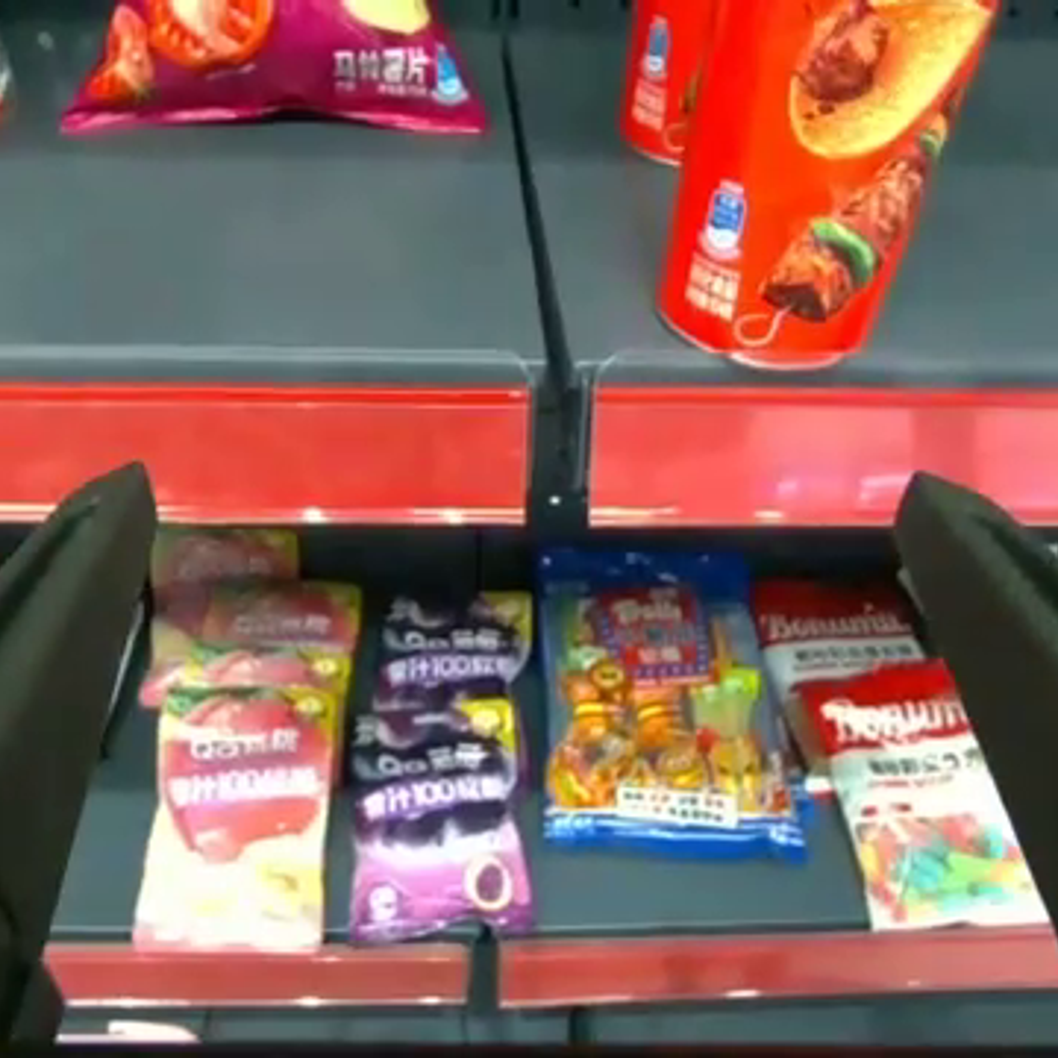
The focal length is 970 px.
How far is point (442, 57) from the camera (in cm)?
37.1
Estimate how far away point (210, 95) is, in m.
0.37
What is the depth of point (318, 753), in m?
0.59
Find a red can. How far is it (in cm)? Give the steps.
Location: (797, 163)
Edges: (688, 132), (920, 196)
Size in pixels = sqrt((920 - 688)^2 + (196 - 132)^2) = 241 px
Real size: about 6.1 cm
Depth = focal length * real size / size in pixels = 970 * 6.1 / 241 = 24.6 cm
